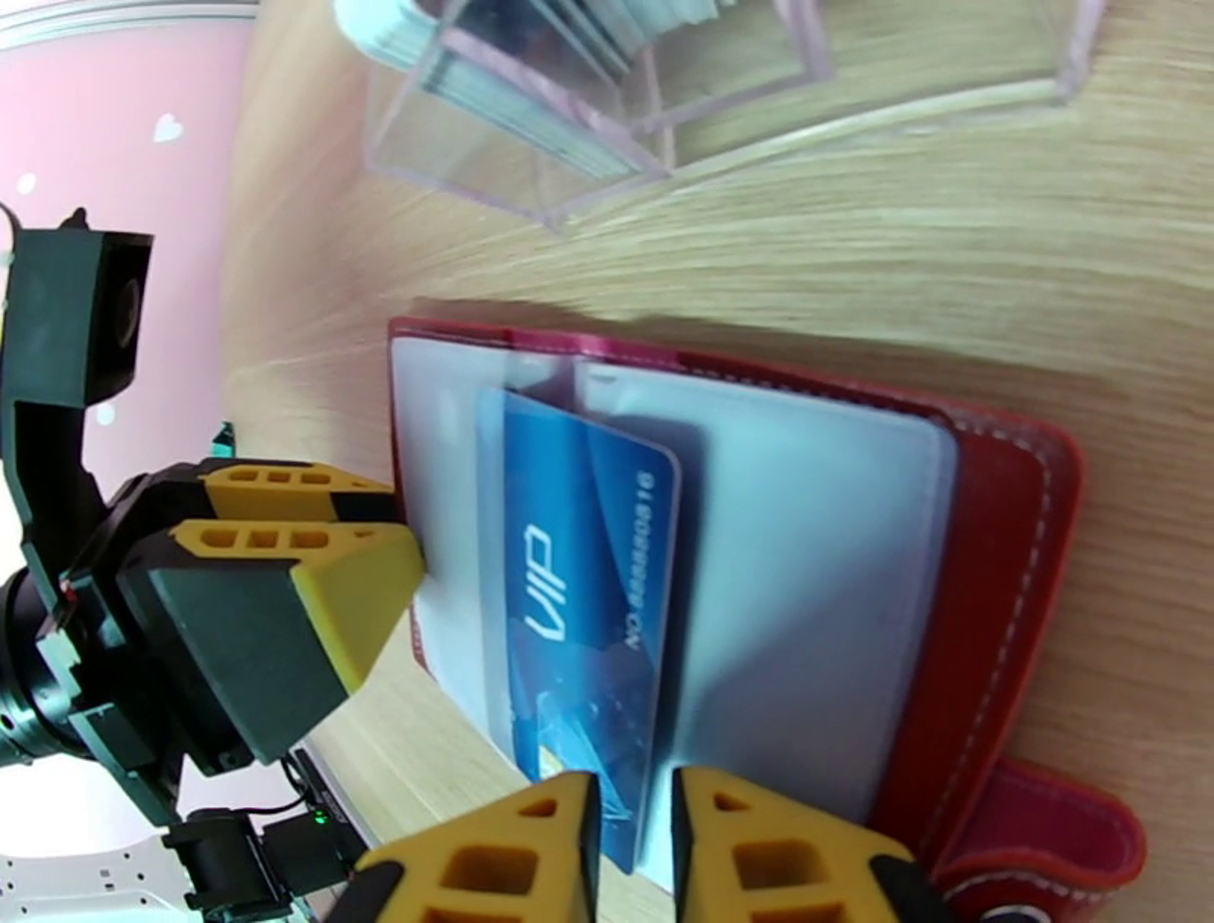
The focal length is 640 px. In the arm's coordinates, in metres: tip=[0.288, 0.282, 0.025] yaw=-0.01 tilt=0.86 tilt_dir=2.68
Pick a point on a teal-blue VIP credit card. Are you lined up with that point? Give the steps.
Teal-blue VIP credit card: at (592, 492)
Where the gripper would land if lowered vertically: (680, 772)
Error right in the picture ≈ -0.013 m
Error up in the picture ≈ 0.045 m
Picture right, in the arm's axes = (cos(yaw), sin(yaw)) = (cos(-0.01), sin(-0.01)) = (1.000, -0.010)
Picture up, in the arm's axes = (-sin(yaw), cos(yaw)) = (0.010, 1.000)
Move = error right × picture right + error up × picture up = -0.013 × (1.000, -0.010) + 0.045 × (0.010, 1.000) = (-0.013, 0.045) m
Goal = tip + move = (0.288, 0.282) + (-0.013, 0.045) = (0.275, 0.327) m
Distance to move = √((-0.013)² + 0.045²) = 0.047 m
Lined up (within 0.02 m)? 0.047 ≥ 0.02, so no
